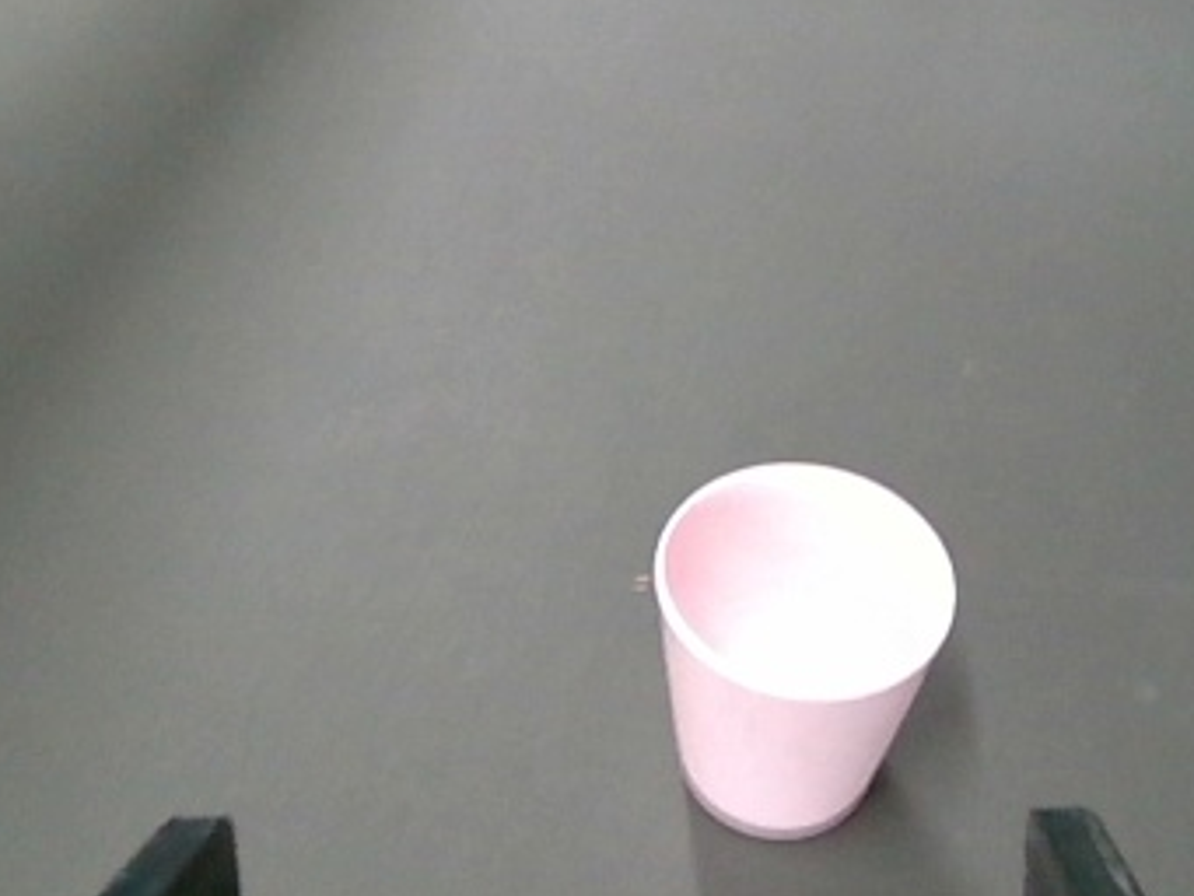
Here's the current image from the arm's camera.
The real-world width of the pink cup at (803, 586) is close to 7.0 cm.
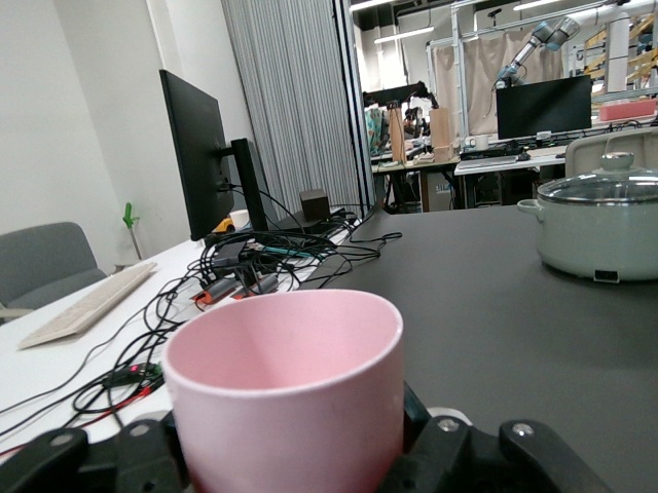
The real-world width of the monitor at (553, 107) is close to 30.5 cm.
